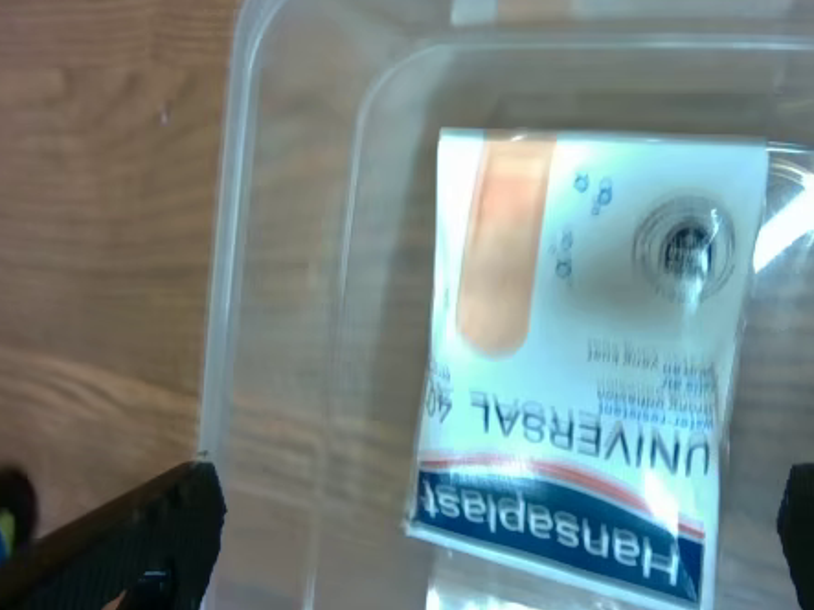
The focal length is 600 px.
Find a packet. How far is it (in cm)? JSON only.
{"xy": [598, 225], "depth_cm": 13.7}
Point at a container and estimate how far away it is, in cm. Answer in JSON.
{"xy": [774, 45], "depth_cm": 16.6}
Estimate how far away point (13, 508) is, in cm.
25.9
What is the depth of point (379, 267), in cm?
20.5
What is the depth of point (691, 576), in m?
0.132
